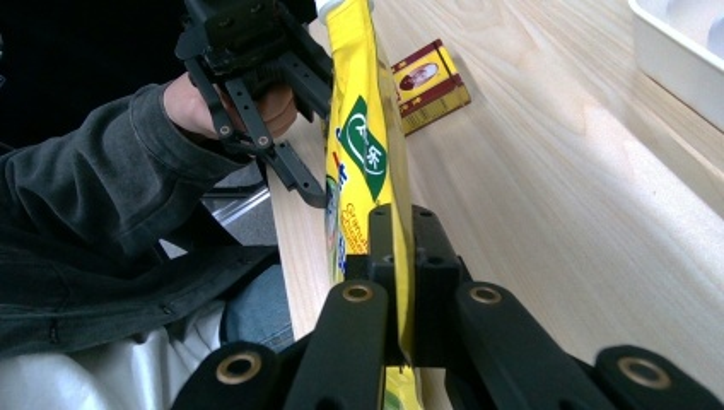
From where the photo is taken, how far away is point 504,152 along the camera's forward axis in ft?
0.82

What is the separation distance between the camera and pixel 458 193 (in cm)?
25.4

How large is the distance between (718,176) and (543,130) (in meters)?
0.09

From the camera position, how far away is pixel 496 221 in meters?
0.23

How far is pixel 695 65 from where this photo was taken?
171 mm

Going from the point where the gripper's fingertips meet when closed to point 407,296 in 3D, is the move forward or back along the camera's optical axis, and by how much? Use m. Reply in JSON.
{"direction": "back", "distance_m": 0.036}

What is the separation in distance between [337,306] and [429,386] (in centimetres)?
16.9

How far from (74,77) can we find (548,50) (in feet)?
3.95

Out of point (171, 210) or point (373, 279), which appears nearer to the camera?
point (373, 279)

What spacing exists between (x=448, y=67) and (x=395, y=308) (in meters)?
0.24

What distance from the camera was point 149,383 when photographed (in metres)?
0.33

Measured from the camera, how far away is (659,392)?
0.05 metres

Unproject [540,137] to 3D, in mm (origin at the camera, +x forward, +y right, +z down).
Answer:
(242, 117, -44)

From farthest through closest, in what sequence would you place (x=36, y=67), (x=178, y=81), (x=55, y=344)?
(x=36, y=67) → (x=55, y=344) → (x=178, y=81)

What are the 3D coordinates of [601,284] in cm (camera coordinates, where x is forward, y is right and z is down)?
(18.8, 12.2, 4.1)

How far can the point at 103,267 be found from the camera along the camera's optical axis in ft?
1.37

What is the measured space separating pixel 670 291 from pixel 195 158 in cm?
34.3

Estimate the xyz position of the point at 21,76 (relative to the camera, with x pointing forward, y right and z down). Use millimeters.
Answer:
(965, -890, -337)

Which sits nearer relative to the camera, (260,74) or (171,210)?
(260,74)

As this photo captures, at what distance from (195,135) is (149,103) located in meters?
0.04

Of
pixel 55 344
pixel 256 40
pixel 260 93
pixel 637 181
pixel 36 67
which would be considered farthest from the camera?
pixel 36 67

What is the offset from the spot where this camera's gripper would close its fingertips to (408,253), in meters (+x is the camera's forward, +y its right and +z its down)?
(-0.033, 0.001, 0.004)

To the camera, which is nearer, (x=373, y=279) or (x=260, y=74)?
(x=373, y=279)

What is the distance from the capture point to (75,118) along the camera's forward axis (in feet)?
3.54

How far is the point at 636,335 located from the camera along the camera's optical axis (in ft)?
0.56

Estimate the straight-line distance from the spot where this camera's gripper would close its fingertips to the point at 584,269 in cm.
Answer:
14.0

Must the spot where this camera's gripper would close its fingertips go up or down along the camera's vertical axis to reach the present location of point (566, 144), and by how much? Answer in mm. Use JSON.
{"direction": "up", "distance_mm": 44}
